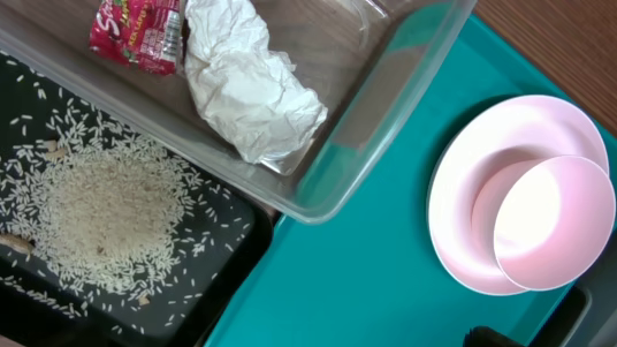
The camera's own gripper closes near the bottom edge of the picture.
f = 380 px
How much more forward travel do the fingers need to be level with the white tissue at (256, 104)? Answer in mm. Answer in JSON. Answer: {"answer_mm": 189}
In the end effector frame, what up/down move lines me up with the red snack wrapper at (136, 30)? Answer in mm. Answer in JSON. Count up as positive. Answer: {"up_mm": 70}
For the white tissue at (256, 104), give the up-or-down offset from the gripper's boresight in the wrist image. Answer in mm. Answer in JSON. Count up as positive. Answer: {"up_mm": 24}
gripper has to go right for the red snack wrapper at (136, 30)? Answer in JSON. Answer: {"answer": false}
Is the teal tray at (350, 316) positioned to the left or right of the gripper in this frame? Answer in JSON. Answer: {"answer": "right"}
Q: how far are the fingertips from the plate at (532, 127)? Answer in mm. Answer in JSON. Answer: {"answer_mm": 348}
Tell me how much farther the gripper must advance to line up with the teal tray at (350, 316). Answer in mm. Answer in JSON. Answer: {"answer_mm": 208}
